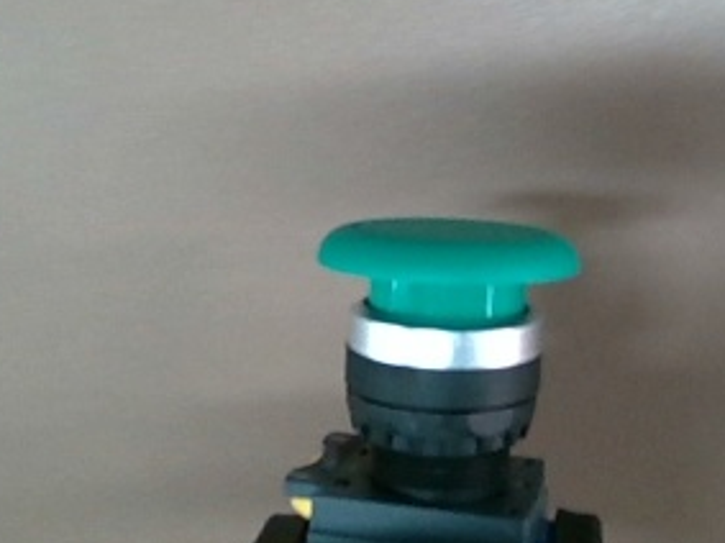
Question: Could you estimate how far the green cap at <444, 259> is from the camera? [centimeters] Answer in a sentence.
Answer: The z-distance from the camera to the green cap at <444, 259> is 14.3 cm.

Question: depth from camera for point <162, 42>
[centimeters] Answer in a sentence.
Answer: The estimated depth of point <162, 42> from the camera is 24.1 cm.

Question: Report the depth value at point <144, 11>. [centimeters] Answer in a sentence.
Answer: The camera is separated from point <144, 11> by 24.1 cm.

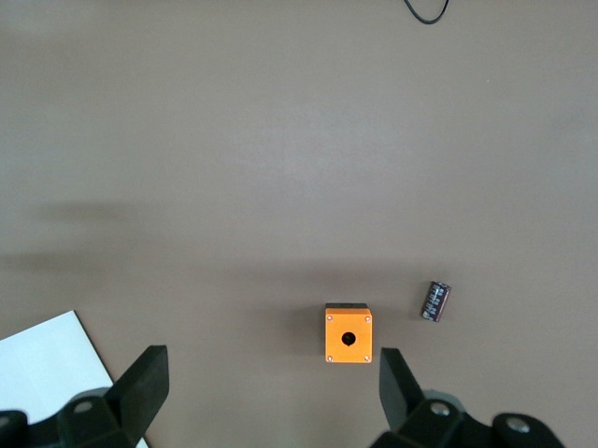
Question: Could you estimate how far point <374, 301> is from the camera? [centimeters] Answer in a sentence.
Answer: The z-distance from the camera to point <374, 301> is 61.9 cm.

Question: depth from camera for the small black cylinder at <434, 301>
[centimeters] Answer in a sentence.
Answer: The estimated depth of the small black cylinder at <434, 301> from the camera is 59.1 cm.

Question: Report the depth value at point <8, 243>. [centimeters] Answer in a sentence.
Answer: The camera is separated from point <8, 243> by 65.3 cm.

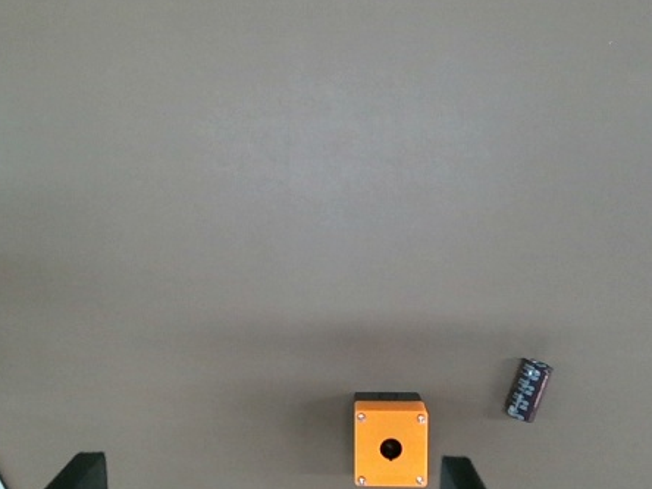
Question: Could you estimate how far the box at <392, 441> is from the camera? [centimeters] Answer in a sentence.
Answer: The z-distance from the camera to the box at <392, 441> is 57.1 cm.

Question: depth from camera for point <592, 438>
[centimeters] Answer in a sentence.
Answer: The estimated depth of point <592, 438> from the camera is 61.0 cm.

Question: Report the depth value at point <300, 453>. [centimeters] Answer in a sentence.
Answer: The camera is separated from point <300, 453> by 62.6 cm.

